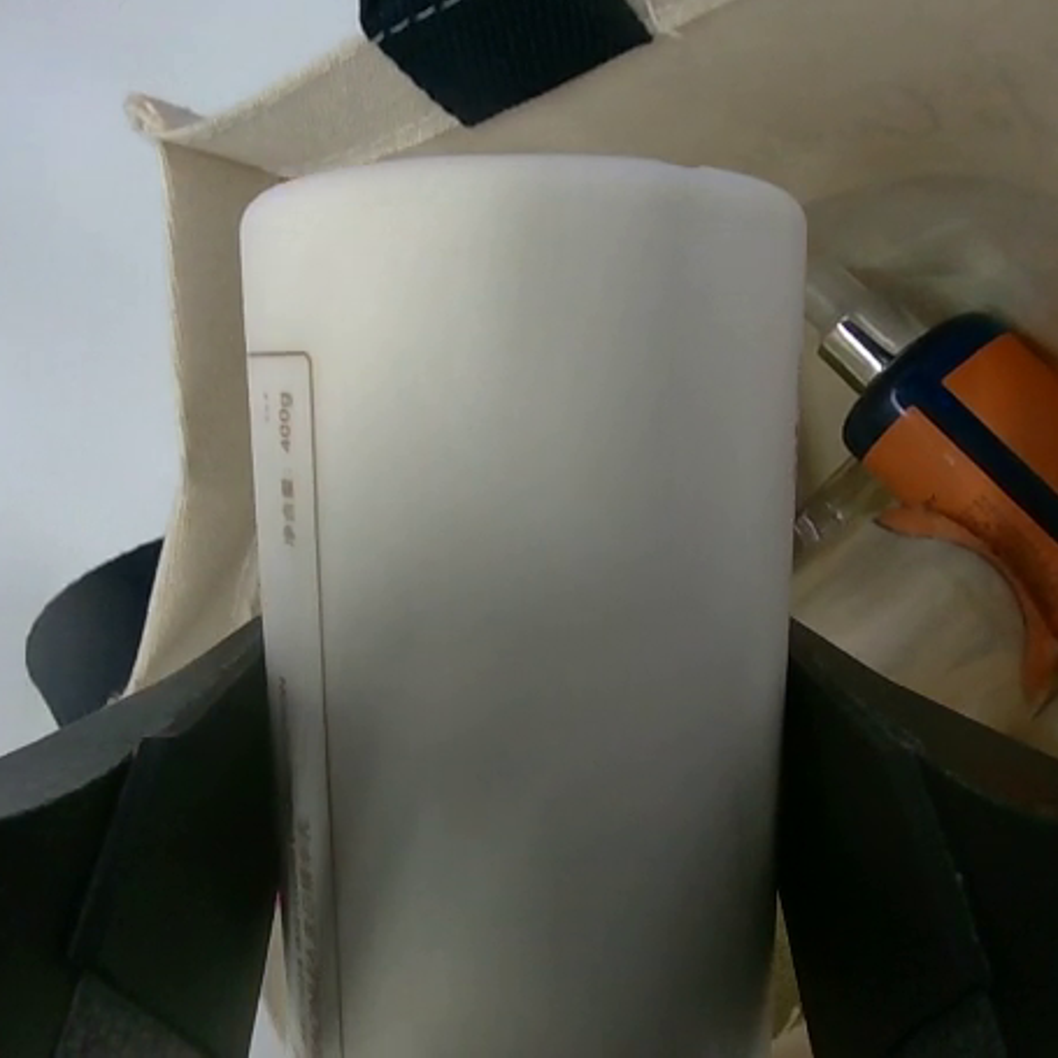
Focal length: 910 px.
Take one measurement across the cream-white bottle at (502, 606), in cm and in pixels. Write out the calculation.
Physical size ≈ 5.9 cm
Opposite edges: (263, 606), (787, 606)
Size in the image = 787 - 263 = 524 px
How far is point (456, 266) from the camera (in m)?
0.081
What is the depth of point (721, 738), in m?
0.096
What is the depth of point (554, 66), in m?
0.160
